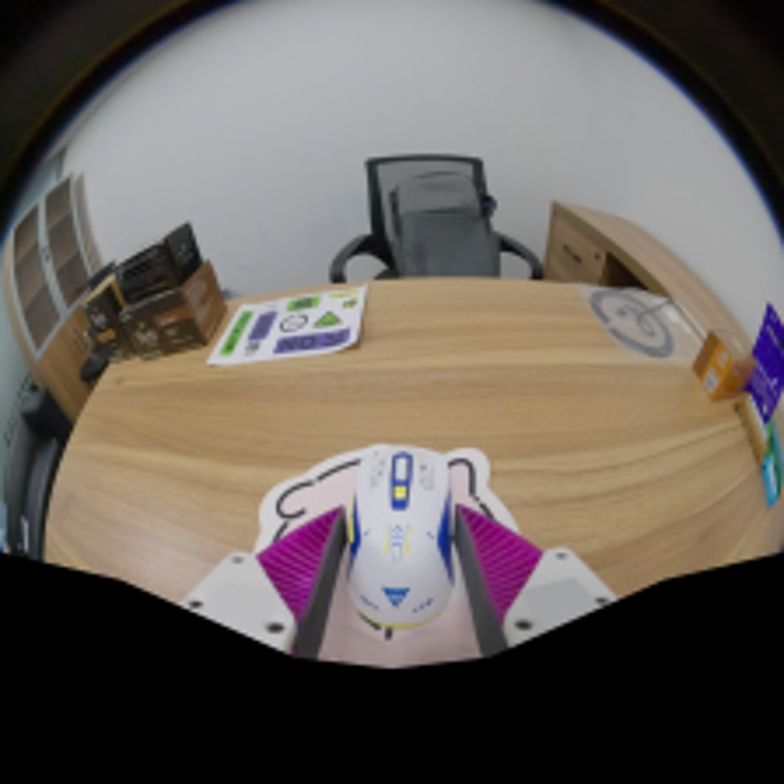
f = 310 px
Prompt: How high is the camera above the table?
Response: 21.0cm

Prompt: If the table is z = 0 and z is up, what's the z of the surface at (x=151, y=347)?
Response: 2.4cm

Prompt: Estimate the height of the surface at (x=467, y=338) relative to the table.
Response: 0.0cm

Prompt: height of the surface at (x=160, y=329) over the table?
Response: 4.8cm

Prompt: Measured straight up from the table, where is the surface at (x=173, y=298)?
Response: 8.6cm

